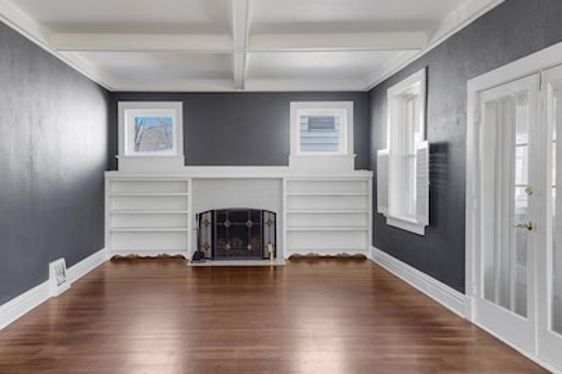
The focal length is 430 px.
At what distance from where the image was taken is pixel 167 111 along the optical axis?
266 inches

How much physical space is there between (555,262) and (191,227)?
192 inches

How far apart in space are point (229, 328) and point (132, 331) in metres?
0.80

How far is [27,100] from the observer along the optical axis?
392 centimetres

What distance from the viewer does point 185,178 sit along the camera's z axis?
6.65 metres

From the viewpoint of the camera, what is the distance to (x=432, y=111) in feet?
15.3

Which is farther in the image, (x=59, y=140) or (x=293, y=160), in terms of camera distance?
(x=293, y=160)

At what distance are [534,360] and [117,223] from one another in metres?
5.58

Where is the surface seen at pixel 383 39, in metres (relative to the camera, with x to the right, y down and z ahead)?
(1.05, -1.54, 4.62)

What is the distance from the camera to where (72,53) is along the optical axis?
477 cm

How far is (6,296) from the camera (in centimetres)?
355

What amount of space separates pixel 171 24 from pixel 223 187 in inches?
123

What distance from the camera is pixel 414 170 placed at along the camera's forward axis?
5.57 metres

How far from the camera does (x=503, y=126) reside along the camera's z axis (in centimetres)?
350

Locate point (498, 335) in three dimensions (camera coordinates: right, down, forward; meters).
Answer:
(1.68, 1.16, 3.53)

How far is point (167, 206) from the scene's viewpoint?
265 inches

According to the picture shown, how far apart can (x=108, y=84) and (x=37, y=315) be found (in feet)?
12.2

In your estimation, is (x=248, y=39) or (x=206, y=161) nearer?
(x=248, y=39)

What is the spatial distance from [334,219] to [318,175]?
76 cm

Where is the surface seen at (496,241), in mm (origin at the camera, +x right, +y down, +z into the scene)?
(1691, 434, 3579)

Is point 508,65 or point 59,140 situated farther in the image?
point 59,140

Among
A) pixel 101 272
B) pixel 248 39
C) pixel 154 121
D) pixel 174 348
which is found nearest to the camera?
pixel 174 348

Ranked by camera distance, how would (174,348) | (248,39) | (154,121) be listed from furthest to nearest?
(154,121), (248,39), (174,348)
